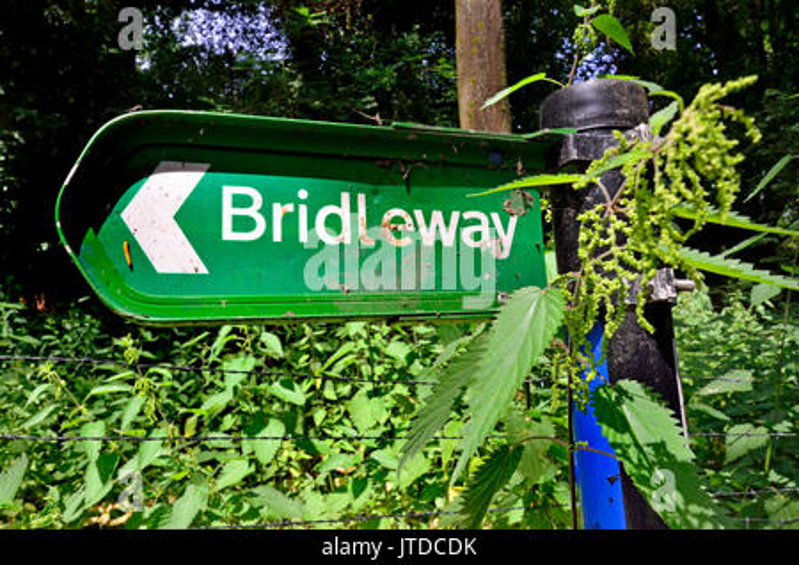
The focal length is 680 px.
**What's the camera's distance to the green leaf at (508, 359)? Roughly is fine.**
about 15 inches

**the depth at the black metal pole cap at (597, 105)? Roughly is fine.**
about 21 inches

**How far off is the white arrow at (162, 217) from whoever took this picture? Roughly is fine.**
about 21 inches

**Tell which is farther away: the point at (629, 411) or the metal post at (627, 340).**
the metal post at (627, 340)

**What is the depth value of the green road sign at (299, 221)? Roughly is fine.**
about 21 inches

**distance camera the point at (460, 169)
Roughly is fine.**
about 23 inches

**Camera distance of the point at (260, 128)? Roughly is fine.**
about 21 inches

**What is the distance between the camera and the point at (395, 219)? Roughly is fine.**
about 22 inches

